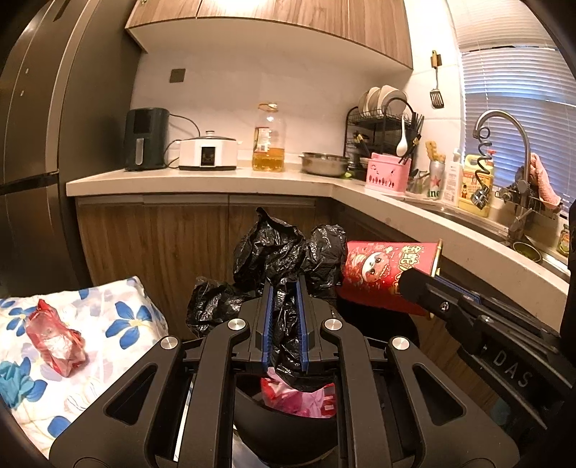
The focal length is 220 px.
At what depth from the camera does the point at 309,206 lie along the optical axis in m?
0.745

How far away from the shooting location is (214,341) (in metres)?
0.066

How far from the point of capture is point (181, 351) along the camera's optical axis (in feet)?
0.203

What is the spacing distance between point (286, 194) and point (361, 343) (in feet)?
2.182

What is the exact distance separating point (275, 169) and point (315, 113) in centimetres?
49.3

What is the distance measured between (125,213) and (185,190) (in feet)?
0.776

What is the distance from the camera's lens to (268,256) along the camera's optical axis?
0.405 feet

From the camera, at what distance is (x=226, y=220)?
27.12 inches

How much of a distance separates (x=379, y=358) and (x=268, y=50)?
1399 mm

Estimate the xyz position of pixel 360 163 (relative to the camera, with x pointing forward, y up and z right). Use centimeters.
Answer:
(115.2, 37.0, 42.4)

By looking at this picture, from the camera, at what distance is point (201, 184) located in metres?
0.620

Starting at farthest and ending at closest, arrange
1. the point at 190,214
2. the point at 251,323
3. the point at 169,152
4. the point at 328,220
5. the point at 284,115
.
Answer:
the point at 284,115, the point at 169,152, the point at 328,220, the point at 190,214, the point at 251,323

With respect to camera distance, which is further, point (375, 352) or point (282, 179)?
point (282, 179)

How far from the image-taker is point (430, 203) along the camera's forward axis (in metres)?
0.700

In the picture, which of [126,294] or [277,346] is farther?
[126,294]

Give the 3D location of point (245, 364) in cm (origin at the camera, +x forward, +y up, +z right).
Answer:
(6.4, -4.6, -1.4)

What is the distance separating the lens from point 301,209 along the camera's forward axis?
0.742 m
